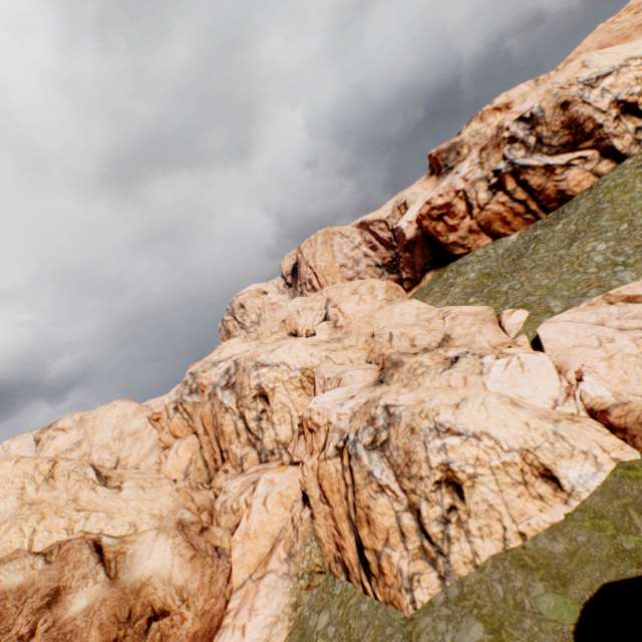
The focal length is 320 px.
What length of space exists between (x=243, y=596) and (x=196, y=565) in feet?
13.2

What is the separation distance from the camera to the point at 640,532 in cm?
1223

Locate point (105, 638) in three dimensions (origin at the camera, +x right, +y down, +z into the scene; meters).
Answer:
(-10.31, 15.21, 15.38)

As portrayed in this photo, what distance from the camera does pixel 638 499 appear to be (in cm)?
1321

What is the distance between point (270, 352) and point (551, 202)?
41420 mm

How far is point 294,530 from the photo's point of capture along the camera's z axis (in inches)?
848

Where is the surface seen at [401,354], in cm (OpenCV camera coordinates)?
(774, 322, 3078)

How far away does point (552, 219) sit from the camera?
133ft

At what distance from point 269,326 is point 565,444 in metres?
55.3

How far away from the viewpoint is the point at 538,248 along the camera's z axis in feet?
121

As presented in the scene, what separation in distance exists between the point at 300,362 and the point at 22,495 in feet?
83.8

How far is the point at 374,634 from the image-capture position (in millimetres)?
15359

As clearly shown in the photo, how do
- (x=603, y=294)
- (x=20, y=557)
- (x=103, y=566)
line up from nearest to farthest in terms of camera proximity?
1. (x=20, y=557)
2. (x=103, y=566)
3. (x=603, y=294)

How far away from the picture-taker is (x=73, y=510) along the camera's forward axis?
76.2 ft

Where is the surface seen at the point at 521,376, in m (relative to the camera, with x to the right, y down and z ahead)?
(12.56, 3.49, 20.14)

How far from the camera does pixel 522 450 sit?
15.7 m

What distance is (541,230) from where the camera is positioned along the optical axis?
133 feet

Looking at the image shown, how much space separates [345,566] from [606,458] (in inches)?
592

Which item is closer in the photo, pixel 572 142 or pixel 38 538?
pixel 38 538

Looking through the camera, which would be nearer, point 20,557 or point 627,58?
point 20,557

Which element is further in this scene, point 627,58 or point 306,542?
point 627,58

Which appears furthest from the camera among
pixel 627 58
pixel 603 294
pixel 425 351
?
pixel 627 58

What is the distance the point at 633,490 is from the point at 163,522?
1072 inches
